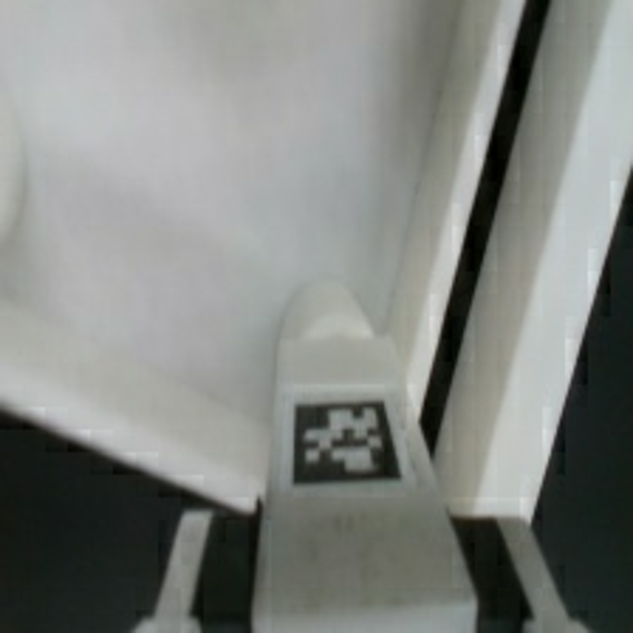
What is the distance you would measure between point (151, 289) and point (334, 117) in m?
0.069

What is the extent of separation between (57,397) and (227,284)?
0.177ft

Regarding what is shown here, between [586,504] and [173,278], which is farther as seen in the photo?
[586,504]

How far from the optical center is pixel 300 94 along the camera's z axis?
0.473 feet

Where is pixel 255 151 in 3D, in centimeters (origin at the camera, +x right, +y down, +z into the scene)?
(-2.1, -2.9, 14.5)

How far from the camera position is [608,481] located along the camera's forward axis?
0.186m

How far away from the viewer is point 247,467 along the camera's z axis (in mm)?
146

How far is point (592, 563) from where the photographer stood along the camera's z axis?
19.1cm

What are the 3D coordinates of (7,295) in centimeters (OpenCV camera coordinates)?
(-10.0, -0.3, 14.3)

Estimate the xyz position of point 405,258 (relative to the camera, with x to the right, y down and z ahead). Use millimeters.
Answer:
(29, -10, 150)

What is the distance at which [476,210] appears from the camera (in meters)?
0.162

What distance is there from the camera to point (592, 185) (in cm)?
13.1

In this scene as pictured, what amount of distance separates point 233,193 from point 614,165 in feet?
0.379

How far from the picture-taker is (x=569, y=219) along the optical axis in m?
0.132

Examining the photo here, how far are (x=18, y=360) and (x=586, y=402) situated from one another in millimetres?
203

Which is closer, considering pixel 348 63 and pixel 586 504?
pixel 348 63

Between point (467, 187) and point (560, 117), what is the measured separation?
0.108 feet

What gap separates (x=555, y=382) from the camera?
0.455ft

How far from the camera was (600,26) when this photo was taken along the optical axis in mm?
126

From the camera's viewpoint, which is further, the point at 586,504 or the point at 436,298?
the point at 586,504

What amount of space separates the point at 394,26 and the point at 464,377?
7.1 cm
